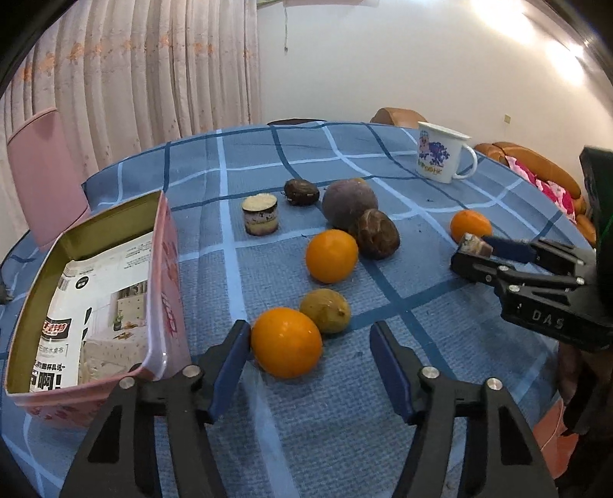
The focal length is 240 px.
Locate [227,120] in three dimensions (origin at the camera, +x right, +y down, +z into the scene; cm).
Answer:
(-71.4, -125.9, 169.9)

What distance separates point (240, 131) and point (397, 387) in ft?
1.494

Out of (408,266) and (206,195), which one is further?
(206,195)

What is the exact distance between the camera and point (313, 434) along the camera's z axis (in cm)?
9.0

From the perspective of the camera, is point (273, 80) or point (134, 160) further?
point (273, 80)

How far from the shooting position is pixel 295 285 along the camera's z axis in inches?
6.50

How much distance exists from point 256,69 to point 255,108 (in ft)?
1.491

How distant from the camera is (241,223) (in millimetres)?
227

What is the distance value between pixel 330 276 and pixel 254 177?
0.228m

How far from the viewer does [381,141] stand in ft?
1.392

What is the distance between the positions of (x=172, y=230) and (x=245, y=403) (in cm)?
16.6

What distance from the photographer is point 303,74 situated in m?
1.874

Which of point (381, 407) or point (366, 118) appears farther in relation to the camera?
point (366, 118)

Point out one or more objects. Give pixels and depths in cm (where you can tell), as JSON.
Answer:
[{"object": "yellow-brown lemon", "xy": [325, 311], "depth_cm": 12.4}, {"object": "pink tin box", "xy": [91, 291]}, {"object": "purple fruit", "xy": [349, 205], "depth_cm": 18.9}]

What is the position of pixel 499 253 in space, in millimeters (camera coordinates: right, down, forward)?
(169, -9, 159)

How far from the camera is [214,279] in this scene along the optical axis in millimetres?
167

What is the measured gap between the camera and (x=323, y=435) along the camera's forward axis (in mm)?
90

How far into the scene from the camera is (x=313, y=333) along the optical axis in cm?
10.9
